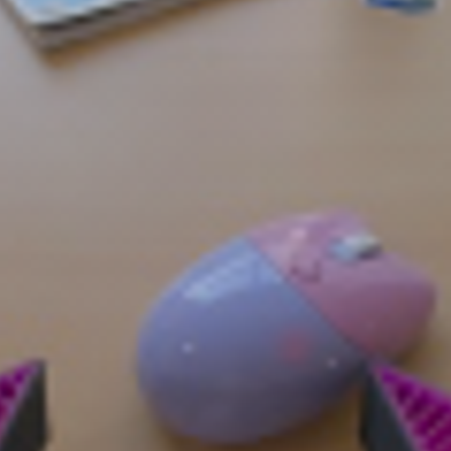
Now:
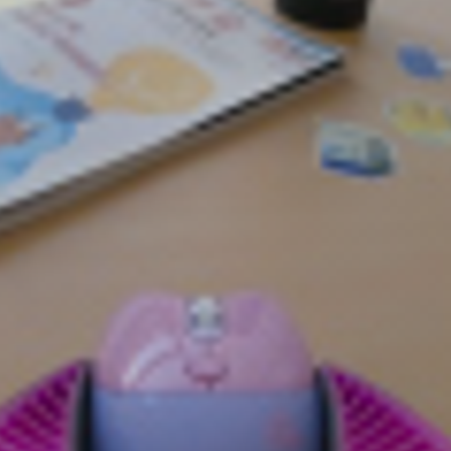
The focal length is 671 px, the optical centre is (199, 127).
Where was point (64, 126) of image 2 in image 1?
out of view
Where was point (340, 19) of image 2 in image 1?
out of view
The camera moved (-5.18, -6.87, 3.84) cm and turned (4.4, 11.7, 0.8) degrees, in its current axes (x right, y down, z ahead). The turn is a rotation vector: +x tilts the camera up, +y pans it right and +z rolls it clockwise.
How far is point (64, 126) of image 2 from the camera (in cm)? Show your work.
Same point in image 1: out of view, so can't triangulate
Depth by eye ≈ 37.2 cm
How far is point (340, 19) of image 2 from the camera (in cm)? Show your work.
Same point in image 1: out of view, so can't triangulate
Depth by eye ≈ 51.9 cm
